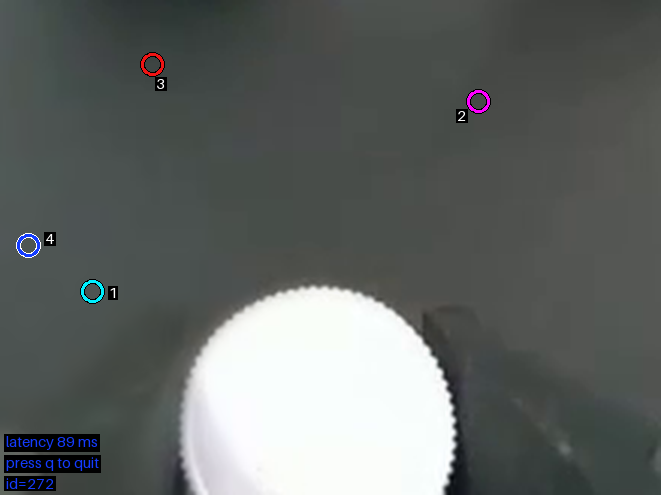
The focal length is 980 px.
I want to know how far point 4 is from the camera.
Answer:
32.4 cm.
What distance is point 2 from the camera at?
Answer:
41.2 cm.
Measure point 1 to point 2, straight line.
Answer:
18.2 cm.
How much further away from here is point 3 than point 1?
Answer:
4.9 cm.
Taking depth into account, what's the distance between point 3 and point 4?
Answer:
9.2 cm.
